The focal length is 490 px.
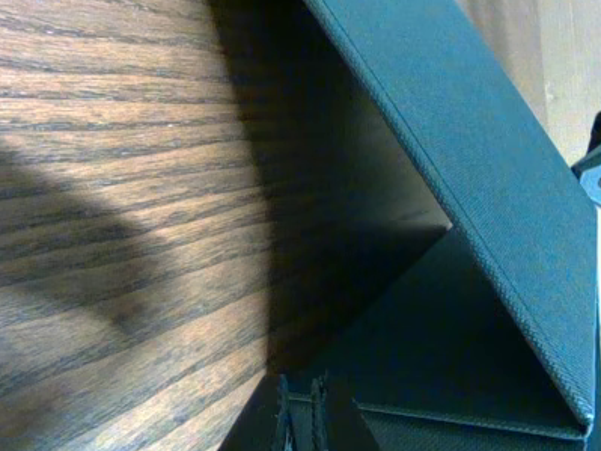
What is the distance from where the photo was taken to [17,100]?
89mm

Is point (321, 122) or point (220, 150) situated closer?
point (220, 150)

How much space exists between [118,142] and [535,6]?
95.3 cm

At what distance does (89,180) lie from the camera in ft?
0.330

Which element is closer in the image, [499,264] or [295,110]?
[499,264]

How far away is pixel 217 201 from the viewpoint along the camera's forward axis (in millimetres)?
132

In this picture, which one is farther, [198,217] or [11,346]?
[198,217]

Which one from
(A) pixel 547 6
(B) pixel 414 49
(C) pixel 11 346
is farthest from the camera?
(A) pixel 547 6

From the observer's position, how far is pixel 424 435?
0.392ft

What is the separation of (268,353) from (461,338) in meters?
0.060

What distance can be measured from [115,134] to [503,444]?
0.111m

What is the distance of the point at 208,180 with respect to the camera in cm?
12.9

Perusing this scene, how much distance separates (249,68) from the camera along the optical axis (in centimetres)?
14.7

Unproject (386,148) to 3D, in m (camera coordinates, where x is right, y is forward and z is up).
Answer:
(0.041, 0.235, 0.037)

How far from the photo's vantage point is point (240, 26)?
0.473ft

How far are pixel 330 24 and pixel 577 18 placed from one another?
37.43 inches

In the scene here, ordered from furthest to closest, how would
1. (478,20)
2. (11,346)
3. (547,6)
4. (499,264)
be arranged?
(547,6), (478,20), (499,264), (11,346)

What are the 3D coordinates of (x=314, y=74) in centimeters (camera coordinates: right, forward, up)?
(0.5, 17.9, 5.5)

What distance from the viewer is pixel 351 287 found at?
0.194 metres

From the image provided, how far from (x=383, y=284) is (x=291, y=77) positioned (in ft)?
0.335

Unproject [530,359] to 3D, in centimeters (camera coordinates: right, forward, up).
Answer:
(6.2, 13.1, -3.6)

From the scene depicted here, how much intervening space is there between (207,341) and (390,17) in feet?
0.356

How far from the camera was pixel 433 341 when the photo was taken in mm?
154
